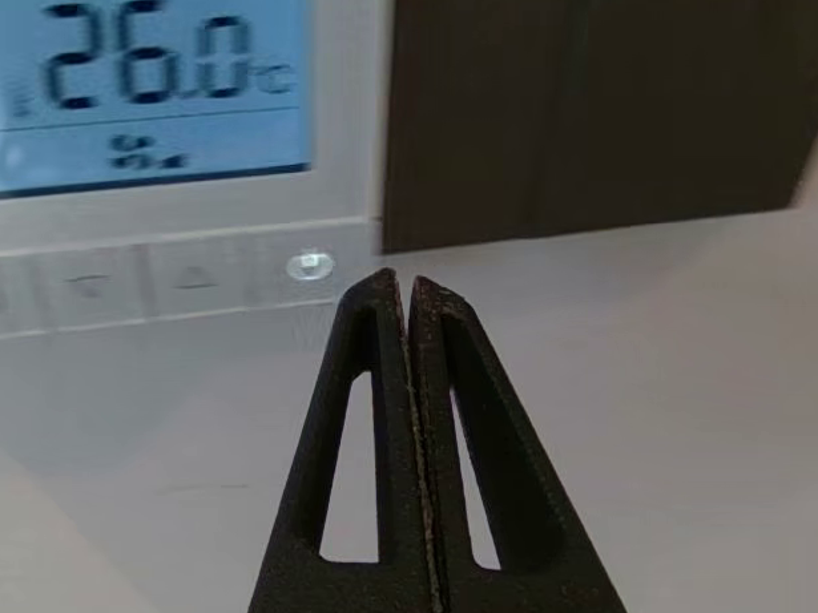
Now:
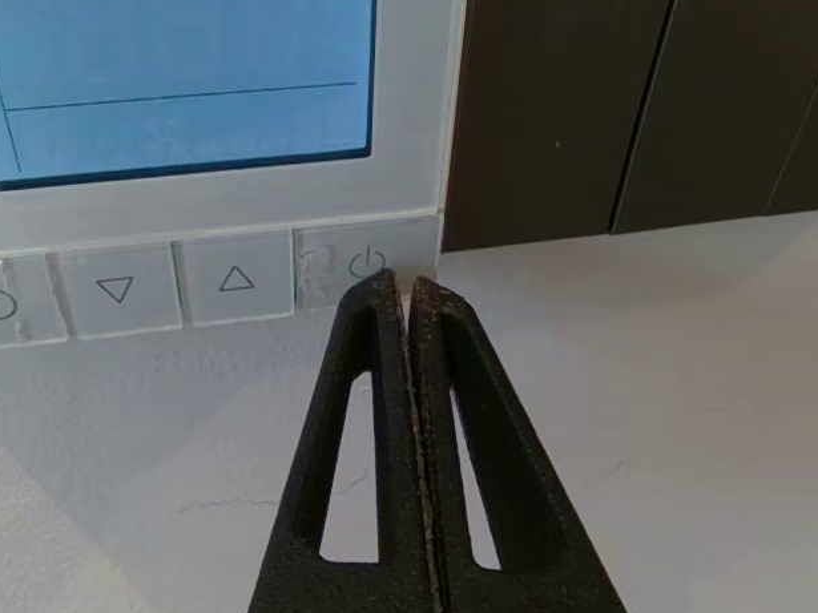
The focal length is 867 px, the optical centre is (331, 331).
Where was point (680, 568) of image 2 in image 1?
[622, 547]
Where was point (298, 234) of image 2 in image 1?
[250, 238]
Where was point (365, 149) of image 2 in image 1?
[305, 164]
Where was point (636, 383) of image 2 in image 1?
[568, 371]
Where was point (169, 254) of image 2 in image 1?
[136, 256]
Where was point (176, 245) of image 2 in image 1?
[142, 247]
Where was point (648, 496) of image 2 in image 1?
[587, 478]
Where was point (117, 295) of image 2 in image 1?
[91, 292]
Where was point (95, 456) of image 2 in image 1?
[74, 440]
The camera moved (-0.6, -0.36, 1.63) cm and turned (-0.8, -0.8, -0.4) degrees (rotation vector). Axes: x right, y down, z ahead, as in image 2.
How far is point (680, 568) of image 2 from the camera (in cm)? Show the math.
In image 1: (622, 547)
Lens distortion: small
With the camera's turn undone = (622, 547) rotated by (0.8, 0.8, 0.4) degrees = (633, 537)
Parallax in x = 633 − 680 = -47 px
Pixels from centre = 633 − 331 = 302 px
Depth = (focal length × move right − pixels from centre × move ahead) ÷ parallax = (867 × (-0.6) − 302 × 1.63) ÷ (-47) = (-520.2 − 492.26) ÷ (-47) = -1012.46 ÷ (-47) = 21.5 cm
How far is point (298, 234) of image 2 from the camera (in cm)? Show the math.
In image 1: (250, 238)
Lens distortion: small
With the camera's turn undone = (250, 238) rotated by (0.8, 0.8, 0.4) degrees = (263, 225)
Parallax in x = 263 − 298 = -35 px
Pixels from centre = 263 − 331 = -68 px
Depth = (focal length × move right − pixels from centre × move ahead) ÷ parallax = (867 × (-0.6) − (-68) × 1.63) ÷ (-35) = (-520.2 − (-110.84)) ÷ (-35) = -409.36 ÷ (-35) = 11.7 cm
